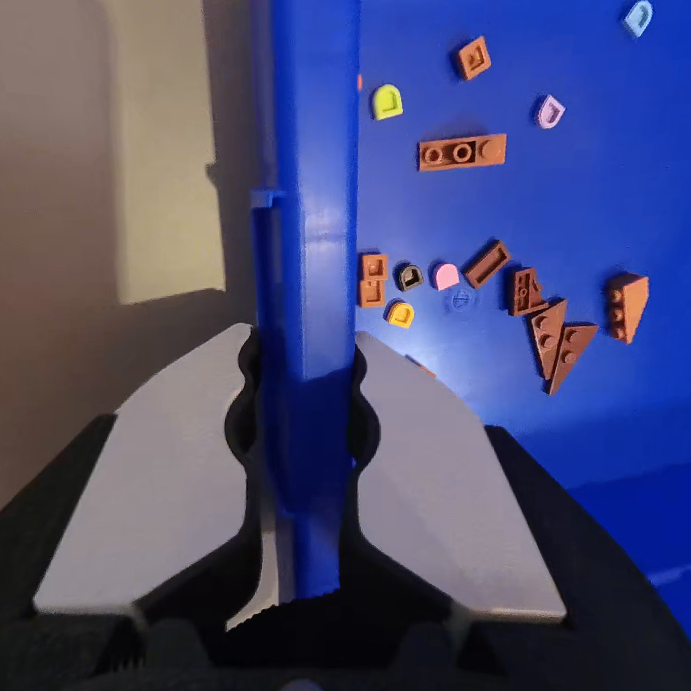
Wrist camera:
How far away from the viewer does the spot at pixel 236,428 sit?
9.6 cm

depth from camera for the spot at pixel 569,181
17.5 cm

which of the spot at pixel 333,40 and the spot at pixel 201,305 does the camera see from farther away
the spot at pixel 201,305

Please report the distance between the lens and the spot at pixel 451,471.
8.5 cm

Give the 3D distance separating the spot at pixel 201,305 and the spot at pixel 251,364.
3.8 cm

